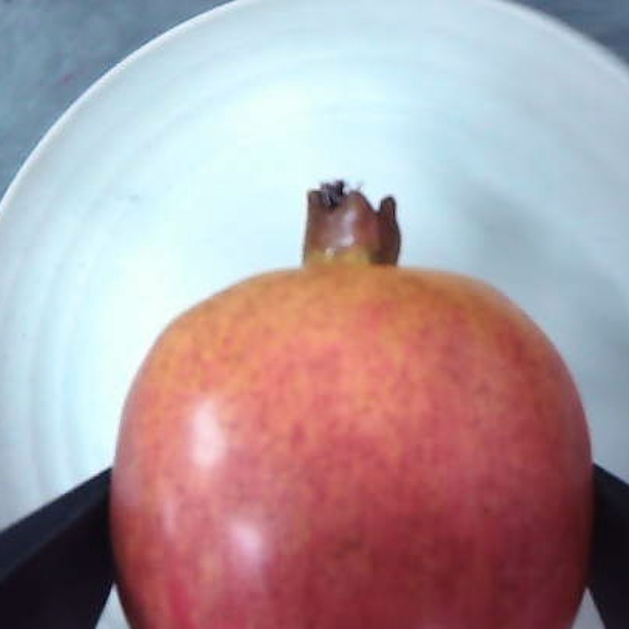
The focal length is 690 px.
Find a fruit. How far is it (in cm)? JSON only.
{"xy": [352, 501], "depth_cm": 8.1}
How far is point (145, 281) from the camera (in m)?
0.205
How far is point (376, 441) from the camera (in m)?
0.084
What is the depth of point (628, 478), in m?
0.158
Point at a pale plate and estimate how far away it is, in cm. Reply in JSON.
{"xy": [546, 178], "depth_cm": 17.7}
